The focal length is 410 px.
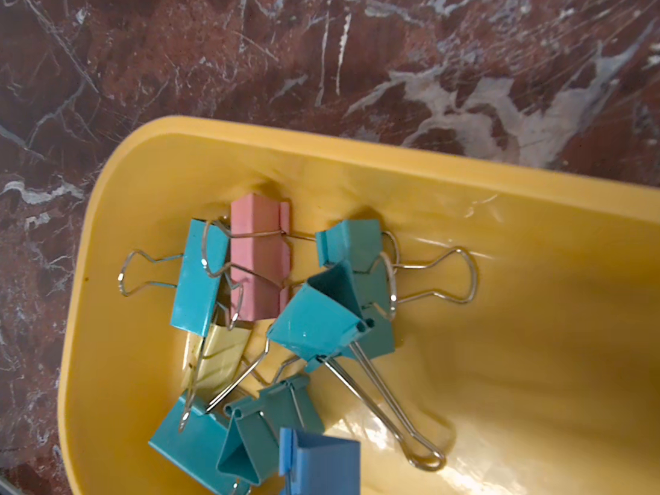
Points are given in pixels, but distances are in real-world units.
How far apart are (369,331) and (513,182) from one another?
0.077m

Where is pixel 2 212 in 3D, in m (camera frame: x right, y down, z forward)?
(-0.279, -0.028, 0.320)

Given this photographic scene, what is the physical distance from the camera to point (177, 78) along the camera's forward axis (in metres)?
0.234

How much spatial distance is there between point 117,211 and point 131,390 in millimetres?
83

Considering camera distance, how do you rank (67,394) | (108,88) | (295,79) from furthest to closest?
(108,88)
(295,79)
(67,394)

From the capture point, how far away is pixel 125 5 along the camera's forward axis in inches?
10.10

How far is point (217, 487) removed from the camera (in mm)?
168

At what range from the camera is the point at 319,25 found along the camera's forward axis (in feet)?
0.639

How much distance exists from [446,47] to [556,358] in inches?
4.51

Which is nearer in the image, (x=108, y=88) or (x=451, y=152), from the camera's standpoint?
(x=451, y=152)

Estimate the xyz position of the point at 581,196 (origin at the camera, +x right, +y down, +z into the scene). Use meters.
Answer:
(0.051, -0.009, 0.090)

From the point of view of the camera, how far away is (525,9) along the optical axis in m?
0.158

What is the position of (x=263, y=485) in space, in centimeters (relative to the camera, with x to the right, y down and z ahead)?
(-3.2, 10.5, 18.2)

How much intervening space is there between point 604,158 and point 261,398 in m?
0.142

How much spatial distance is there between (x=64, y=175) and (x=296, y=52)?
7.80 inches

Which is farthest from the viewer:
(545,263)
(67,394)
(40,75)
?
(40,75)

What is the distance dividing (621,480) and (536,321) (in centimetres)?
5.2

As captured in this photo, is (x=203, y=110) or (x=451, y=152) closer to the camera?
(x=451, y=152)

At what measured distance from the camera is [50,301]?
0.285 metres

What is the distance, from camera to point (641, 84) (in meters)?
0.143

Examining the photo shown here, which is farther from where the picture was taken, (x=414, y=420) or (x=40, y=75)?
(x=40, y=75)

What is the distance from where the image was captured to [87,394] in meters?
0.171

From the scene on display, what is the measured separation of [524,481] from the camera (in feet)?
0.477
